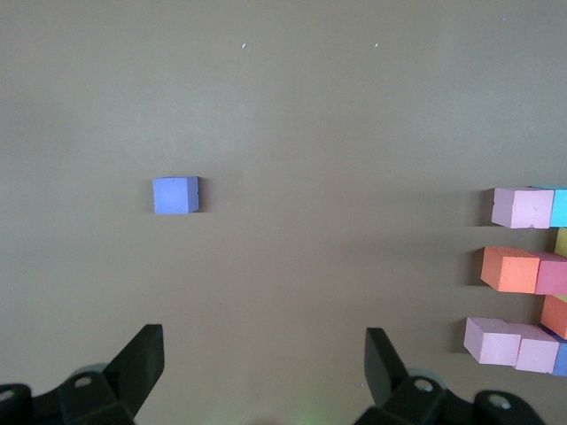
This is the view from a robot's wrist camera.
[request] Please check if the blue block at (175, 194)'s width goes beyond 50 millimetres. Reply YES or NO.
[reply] YES.
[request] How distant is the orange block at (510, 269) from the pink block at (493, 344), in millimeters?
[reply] approx 136 millimetres
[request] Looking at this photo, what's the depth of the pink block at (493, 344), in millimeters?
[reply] Its depth is about 586 millimetres.
